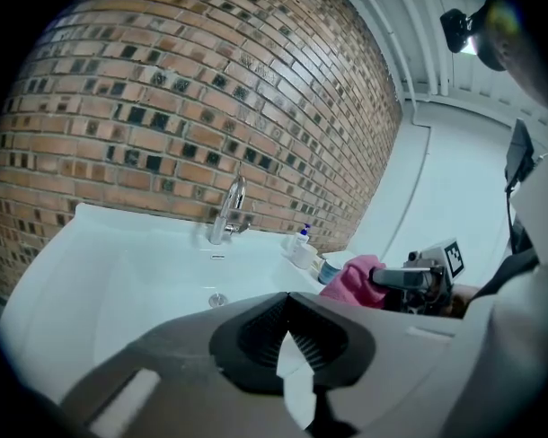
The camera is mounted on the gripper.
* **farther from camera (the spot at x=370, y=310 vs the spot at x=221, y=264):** The spot at x=221, y=264.
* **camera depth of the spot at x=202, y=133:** 35.9 cm.
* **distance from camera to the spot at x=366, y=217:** 115.8 cm.
